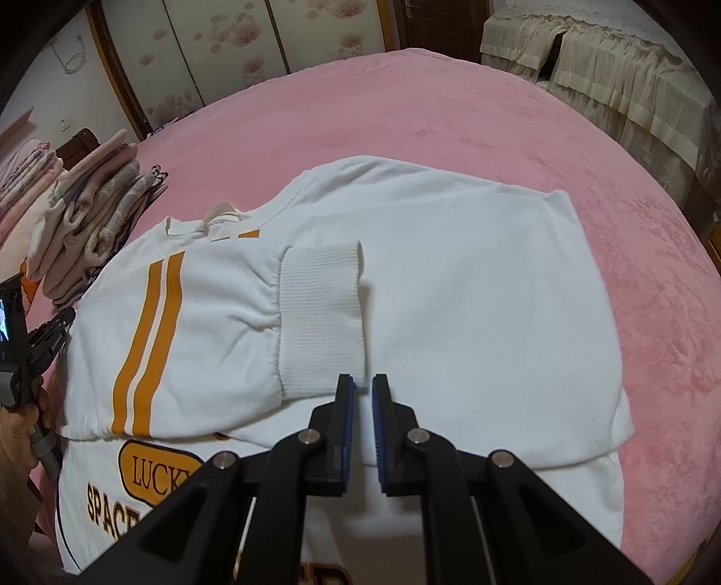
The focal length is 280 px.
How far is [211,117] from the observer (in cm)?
66.4

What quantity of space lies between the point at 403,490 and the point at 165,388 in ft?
0.477

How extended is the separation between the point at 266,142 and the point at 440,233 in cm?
30.8

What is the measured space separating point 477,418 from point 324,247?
11.5 centimetres

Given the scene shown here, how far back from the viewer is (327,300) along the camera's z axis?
13.6 cm

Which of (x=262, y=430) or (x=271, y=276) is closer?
(x=262, y=430)

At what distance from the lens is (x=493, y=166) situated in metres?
0.195

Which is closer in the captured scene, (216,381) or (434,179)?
(216,381)

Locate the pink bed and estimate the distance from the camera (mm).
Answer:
[451,122], 255 mm

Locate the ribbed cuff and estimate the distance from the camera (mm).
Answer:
[322,315], 136 mm

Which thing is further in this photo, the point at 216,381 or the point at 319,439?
the point at 216,381

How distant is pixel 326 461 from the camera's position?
69 mm

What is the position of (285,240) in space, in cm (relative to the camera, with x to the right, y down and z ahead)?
(-5.3, -4.9, 18.3)

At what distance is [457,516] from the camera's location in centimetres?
4.5

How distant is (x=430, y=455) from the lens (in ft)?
0.222

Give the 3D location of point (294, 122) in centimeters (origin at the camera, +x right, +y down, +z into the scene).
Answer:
(-10.4, -29.5, 34.8)

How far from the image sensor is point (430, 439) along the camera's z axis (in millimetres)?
74

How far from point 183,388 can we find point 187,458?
41mm

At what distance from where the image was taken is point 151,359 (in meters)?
0.144
